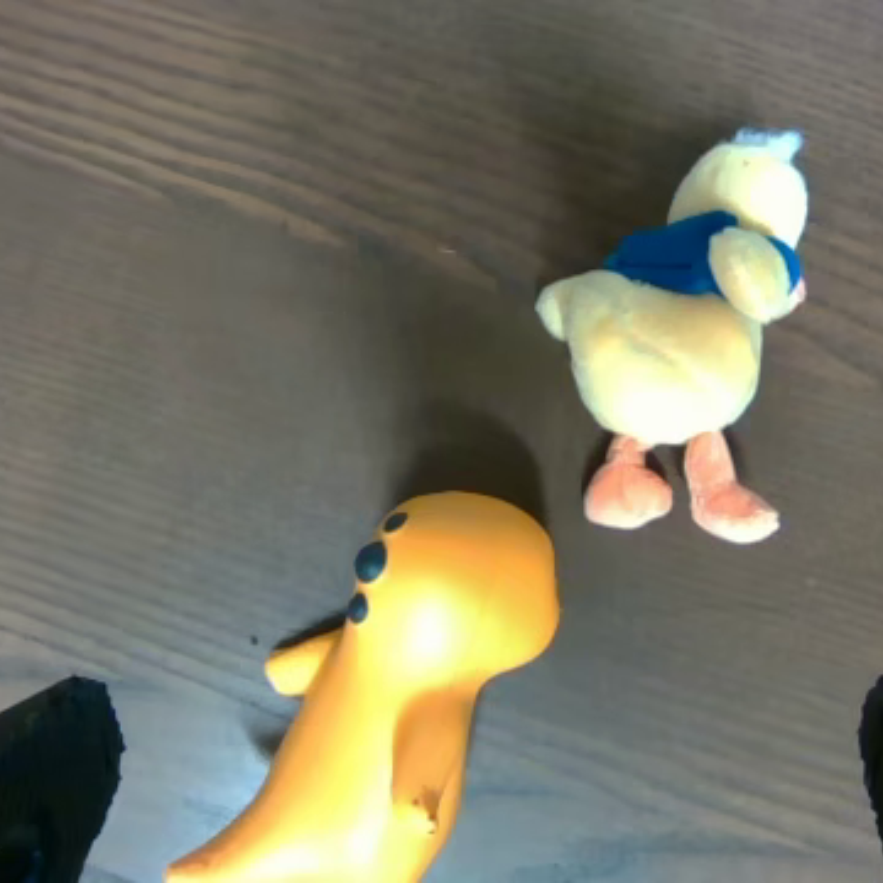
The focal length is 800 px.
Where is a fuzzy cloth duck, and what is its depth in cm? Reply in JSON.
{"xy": [658, 317], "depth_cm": 25.5}
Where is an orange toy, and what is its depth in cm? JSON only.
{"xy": [347, 820], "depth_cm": 22.1}
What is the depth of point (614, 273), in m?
0.264
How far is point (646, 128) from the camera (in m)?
0.333
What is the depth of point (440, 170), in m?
0.324
